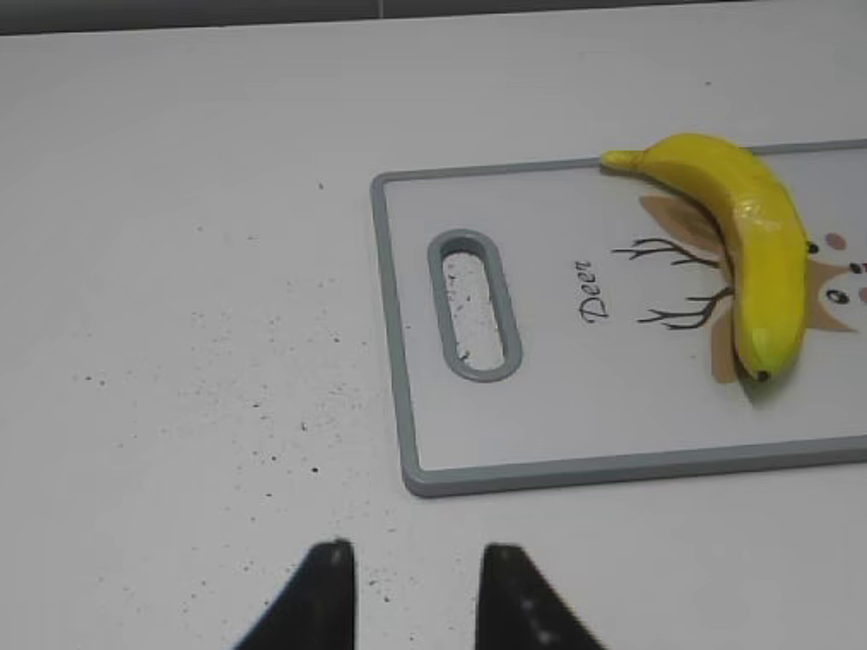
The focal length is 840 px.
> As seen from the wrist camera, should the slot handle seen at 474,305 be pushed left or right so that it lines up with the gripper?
Left.
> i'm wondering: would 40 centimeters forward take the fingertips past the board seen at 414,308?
Yes.
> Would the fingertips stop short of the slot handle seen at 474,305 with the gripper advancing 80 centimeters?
No.
